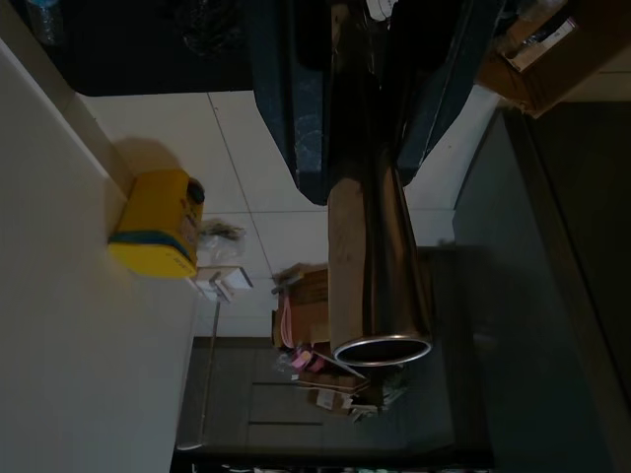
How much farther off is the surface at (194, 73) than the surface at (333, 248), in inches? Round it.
29
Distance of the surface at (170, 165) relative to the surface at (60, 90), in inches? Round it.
11
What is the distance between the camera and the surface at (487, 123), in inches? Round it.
36
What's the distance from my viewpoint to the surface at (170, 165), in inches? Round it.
41
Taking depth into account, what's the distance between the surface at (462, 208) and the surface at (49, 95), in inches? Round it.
40
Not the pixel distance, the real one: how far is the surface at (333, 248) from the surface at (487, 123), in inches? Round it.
38
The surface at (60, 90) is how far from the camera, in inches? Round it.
32
